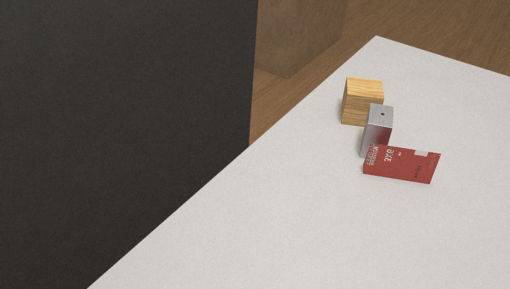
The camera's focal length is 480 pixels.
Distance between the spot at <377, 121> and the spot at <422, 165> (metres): 0.094
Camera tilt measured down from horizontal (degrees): 38
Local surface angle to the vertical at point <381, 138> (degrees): 0
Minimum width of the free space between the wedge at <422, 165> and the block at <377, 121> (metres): 0.013
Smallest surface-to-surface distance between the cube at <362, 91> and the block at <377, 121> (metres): 0.028
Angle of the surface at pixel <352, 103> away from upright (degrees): 0
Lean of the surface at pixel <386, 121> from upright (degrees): 90
